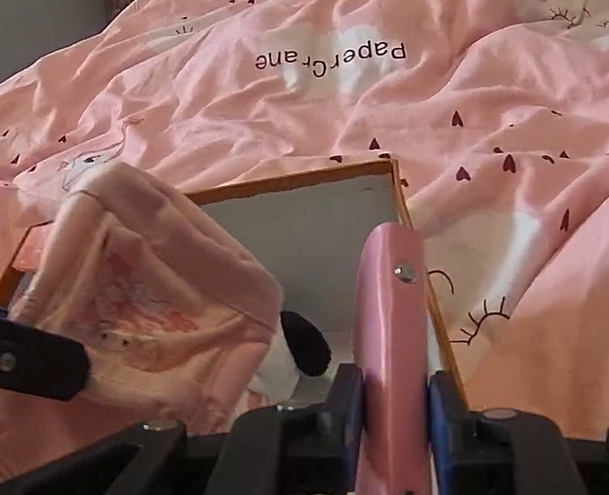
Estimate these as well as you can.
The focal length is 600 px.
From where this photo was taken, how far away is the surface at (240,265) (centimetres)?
The depth is 21.0 centimetres.
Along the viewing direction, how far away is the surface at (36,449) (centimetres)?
I'd estimate 16.7 centimetres.
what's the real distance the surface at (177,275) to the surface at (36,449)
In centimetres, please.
About 7.6 centimetres, straight-line.
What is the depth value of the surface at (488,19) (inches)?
That's 25.6 inches.
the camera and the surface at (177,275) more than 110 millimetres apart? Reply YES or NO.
YES
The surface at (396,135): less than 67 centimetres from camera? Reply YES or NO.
YES
